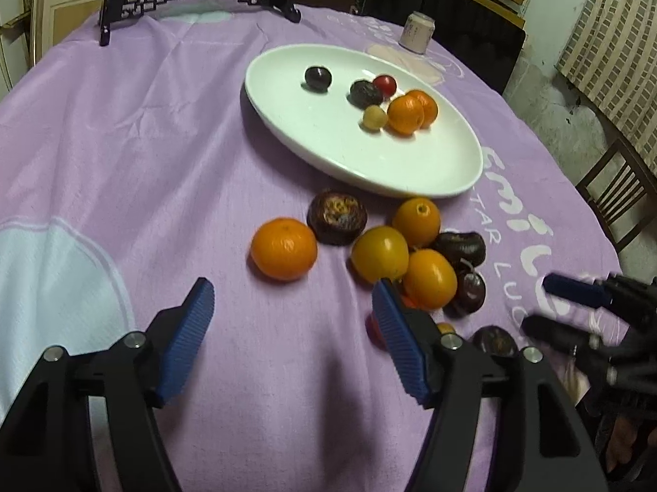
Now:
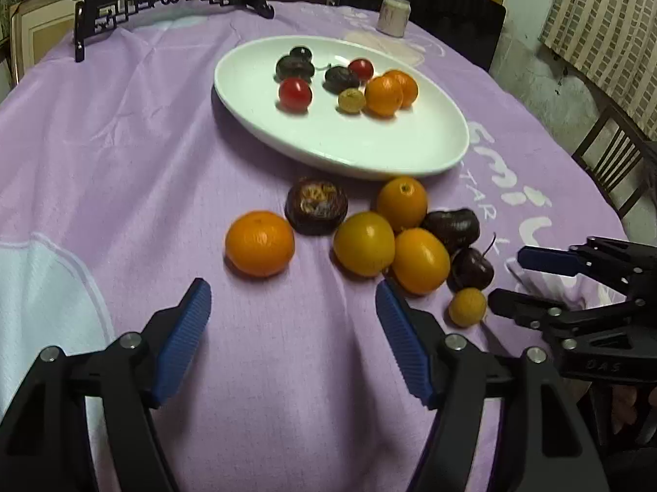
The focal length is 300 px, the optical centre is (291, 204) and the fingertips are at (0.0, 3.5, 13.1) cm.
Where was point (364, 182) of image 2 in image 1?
[382, 198]
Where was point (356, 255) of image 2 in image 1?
[373, 265]
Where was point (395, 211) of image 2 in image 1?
[411, 230]
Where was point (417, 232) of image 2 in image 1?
[428, 252]
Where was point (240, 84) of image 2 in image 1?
[269, 89]
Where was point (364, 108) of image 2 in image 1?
[386, 125]
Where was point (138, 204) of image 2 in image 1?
[166, 199]
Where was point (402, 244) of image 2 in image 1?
[415, 261]
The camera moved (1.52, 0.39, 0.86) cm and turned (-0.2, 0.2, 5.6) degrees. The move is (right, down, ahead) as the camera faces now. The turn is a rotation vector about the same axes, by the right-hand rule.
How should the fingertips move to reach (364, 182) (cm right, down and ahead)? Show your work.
Match in image 1: (382, 198)
Lens distortion: too large to triangulate
Estimated depth ≈ 22.7 cm
Right of the camera ≈ 5.6 cm
Down from the camera ≈ -1.8 cm
From the fingertips = (right, down, depth) - fingertips = (5.6, -1.8, 22.7) - (0.0, 3.5, 13.1) = (5.6, -5.3, 9.6) cm
Is that point where the fingertips would close? no
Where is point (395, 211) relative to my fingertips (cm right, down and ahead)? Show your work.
Match in image 1: (411, 230)
Lens distortion: too large to triangulate
Estimated depth ≈ 18.0 cm
Right of the camera ≈ 6.5 cm
Down from the camera ≈ 0.4 cm
From the fingertips = (right, down, depth) - fingertips = (6.5, 0.4, 18.0) - (0.0, 3.5, 13.1) = (6.5, -3.1, 4.9) cm
Is that point where the fingertips would close? no
